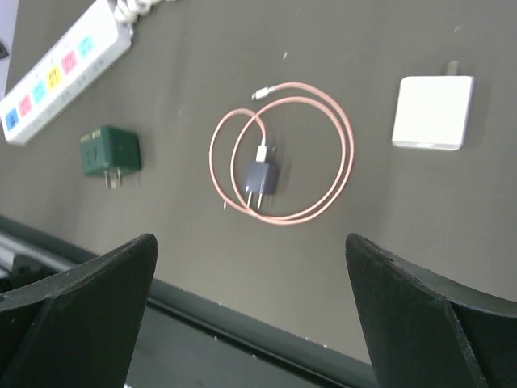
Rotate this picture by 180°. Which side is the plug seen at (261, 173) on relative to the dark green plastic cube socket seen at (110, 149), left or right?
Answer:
Left.
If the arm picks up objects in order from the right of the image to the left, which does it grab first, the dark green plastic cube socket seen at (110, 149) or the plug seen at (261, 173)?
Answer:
The plug.
